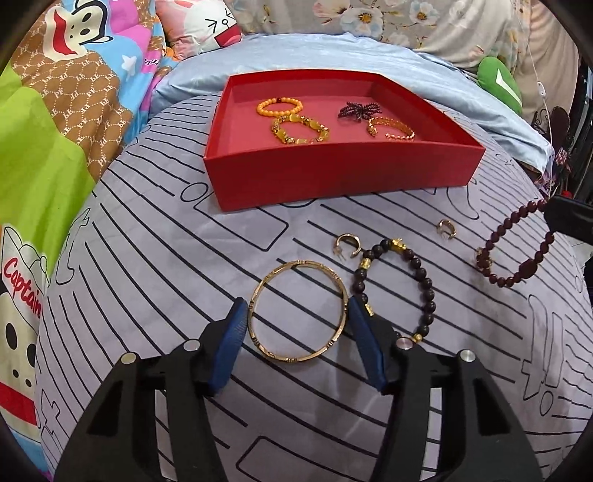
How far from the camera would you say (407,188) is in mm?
179

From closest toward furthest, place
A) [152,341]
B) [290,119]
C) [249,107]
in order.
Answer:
[152,341], [290,119], [249,107]

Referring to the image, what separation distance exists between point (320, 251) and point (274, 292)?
40 millimetres

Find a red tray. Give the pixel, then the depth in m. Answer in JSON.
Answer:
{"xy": [344, 178], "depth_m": 0.158}

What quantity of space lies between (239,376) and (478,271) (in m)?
0.183

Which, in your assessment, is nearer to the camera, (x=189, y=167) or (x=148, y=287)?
(x=148, y=287)

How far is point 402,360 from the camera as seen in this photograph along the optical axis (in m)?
0.068

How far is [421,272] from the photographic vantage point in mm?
135

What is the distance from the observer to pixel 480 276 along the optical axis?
0.440 feet

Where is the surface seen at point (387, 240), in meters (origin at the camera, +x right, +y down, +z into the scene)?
(0.063, -0.001, 0.150)

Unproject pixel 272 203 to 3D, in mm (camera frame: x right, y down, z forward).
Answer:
(-18, -28, 169)

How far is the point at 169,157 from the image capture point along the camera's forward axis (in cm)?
22.1

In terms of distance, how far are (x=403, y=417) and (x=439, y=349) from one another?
8.9 cm

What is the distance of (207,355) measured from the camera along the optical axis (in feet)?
0.238

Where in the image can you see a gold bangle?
(298, 313)

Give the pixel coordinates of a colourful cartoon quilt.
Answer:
(55, 129)

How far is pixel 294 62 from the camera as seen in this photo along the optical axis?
14.47 inches

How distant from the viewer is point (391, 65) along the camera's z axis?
428 mm

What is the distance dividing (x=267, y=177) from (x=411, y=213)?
0.117m

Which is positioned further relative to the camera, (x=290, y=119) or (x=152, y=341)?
(x=290, y=119)
